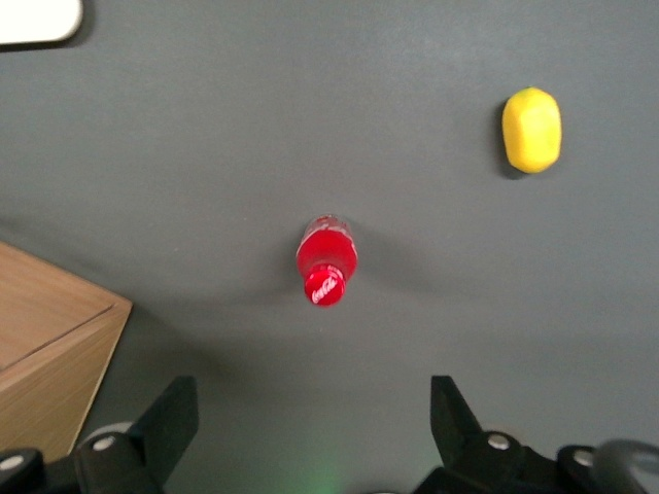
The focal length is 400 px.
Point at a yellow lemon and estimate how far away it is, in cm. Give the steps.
Pixel: (532, 129)
Edges: (531, 86), (531, 173)
Size in the image = 173 − 86 = 87 px
Physical size ≈ 8.4 cm
Depth = focal length × physical size ÷ size in the image = 400 × 8.4 ÷ 87 = 38.6 cm
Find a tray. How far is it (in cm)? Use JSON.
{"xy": [38, 22], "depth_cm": 39.9}
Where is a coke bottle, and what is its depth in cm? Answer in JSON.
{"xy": [326, 260], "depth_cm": 29.5}
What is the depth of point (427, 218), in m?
0.448
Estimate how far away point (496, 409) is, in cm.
50.1
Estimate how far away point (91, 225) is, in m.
0.448
